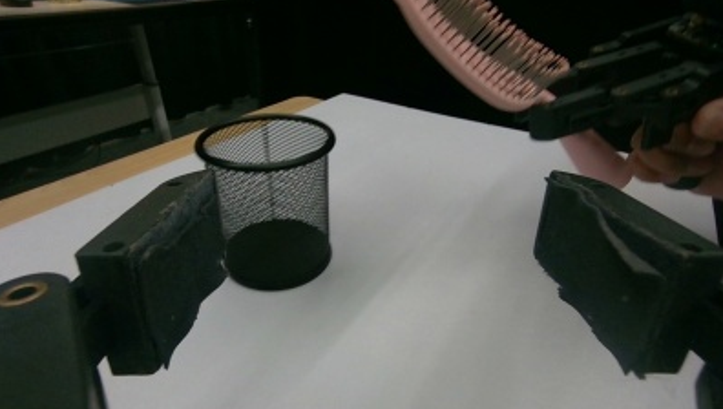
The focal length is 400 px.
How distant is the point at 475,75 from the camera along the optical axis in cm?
21.6

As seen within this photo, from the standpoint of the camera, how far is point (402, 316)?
0.262 meters

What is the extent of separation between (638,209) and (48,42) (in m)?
1.844

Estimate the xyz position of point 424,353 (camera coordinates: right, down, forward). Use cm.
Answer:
(3.8, 8.9, 23.7)

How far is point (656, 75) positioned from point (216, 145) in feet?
0.886

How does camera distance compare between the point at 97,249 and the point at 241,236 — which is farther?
the point at 241,236

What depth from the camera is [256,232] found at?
253 millimetres

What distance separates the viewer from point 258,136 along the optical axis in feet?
0.970

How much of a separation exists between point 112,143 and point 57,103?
570 mm

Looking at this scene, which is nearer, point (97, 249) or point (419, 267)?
point (97, 249)

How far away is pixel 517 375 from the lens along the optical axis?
0.227 m

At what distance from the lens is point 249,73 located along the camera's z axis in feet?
8.486

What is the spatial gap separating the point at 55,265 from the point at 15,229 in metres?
0.082

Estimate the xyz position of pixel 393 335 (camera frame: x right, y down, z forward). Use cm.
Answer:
(2.0, 8.2, 24.8)

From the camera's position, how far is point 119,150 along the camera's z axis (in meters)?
1.939

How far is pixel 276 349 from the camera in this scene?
23.6cm

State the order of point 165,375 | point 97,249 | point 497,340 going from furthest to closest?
point 497,340, point 165,375, point 97,249

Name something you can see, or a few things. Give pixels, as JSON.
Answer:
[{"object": "mesh cup", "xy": [269, 199]}]
